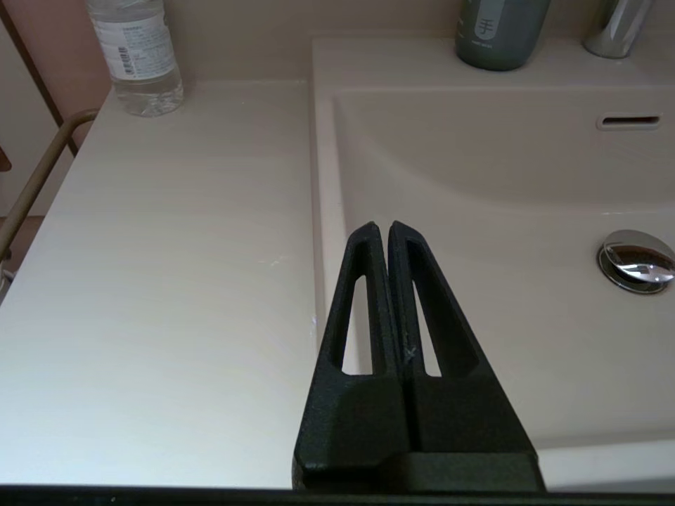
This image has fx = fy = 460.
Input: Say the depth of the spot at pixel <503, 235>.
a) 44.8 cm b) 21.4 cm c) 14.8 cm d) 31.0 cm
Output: a)
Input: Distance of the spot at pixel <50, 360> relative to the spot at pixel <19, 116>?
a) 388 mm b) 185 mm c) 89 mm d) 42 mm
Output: a)
